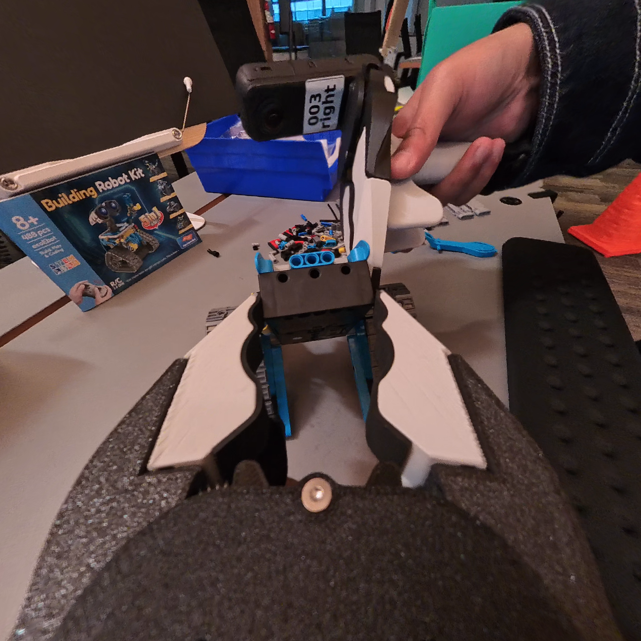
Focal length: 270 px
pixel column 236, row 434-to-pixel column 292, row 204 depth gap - 445 millimeters
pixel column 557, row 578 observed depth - 45 millimeters
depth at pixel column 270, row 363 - 196 millimeters
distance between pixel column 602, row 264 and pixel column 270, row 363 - 2012 millimeters
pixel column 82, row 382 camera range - 259 millimeters
